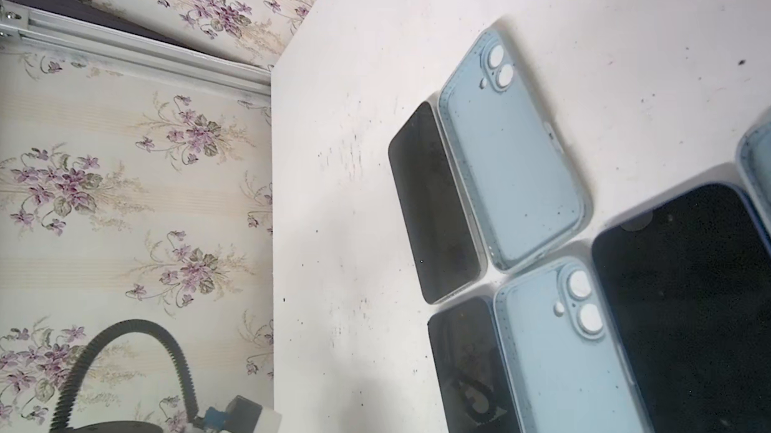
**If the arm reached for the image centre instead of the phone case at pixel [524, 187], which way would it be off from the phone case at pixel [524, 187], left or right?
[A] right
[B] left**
[B] left

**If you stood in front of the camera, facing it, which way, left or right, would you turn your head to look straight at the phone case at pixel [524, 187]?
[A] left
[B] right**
[A] left

